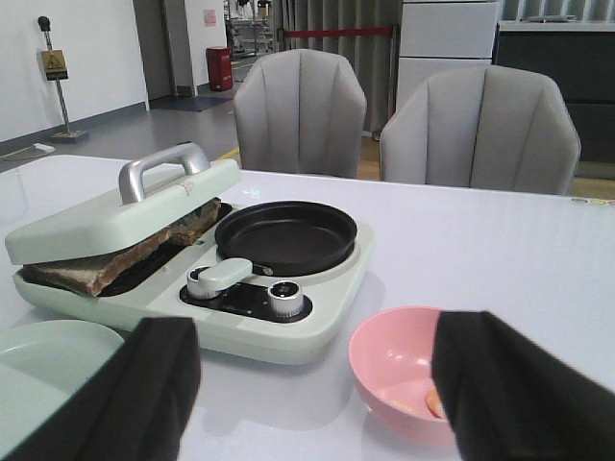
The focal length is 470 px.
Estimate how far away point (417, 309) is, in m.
0.430
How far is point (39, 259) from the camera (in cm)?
47.1
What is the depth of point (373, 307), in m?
0.533
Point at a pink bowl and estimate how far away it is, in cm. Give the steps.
Position in the image: (384, 360)
Edge pixels: (392, 308), (405, 439)
Span in the image = √((405 - 392)² + (439 - 308)²) = 132 px
Physical span ≈ 11.3 cm
Distance = focal length × physical span / span in the image = 470 × 11.3 / 132 = 40.2 cm
